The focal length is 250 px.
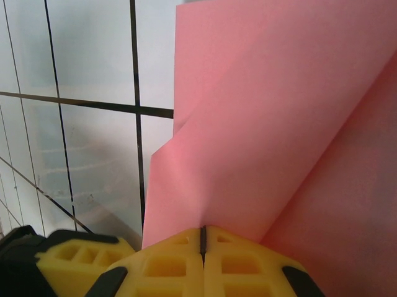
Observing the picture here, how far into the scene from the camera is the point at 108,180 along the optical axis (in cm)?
15.4

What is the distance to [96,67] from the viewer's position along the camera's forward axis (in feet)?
0.452

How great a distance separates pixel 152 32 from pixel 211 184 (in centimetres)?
6.8

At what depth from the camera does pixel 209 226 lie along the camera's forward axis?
9.0 centimetres

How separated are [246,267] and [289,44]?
0.209 feet

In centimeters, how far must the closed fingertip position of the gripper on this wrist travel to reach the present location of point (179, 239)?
1.7

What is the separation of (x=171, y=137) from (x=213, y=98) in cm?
3.3

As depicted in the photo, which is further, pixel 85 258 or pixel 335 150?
pixel 85 258

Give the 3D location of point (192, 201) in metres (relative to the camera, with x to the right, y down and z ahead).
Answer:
(-0.002, 0.020, 0.095)

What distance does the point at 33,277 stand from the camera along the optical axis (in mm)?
122

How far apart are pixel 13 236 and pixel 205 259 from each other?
5.67 inches

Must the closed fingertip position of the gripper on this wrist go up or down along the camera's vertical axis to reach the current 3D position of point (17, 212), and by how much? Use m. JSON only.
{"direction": "down", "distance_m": 0.060}

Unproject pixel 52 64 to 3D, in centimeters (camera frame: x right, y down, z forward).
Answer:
(-10.7, -6.4, 17.8)

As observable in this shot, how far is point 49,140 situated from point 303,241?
0.714 feet

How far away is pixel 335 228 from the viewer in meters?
0.069

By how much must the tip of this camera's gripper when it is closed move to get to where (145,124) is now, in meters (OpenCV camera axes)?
(-0.027, -0.047, 0.024)

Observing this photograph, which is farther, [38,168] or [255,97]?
[38,168]

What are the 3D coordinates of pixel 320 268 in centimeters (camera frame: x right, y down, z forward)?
(3.7, 3.6, 7.4)

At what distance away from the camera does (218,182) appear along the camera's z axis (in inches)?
3.39

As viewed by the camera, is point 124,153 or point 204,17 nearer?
point 204,17

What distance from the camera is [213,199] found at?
0.292ft

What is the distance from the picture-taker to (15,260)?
0.121m

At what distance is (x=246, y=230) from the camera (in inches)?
3.38

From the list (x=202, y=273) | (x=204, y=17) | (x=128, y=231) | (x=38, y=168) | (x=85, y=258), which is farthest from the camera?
(x=38, y=168)

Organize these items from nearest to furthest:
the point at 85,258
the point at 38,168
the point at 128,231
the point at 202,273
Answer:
the point at 202,273, the point at 85,258, the point at 128,231, the point at 38,168

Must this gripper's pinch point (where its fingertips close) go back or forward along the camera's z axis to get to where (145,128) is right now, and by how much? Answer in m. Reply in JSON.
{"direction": "forward", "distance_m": 0.025}
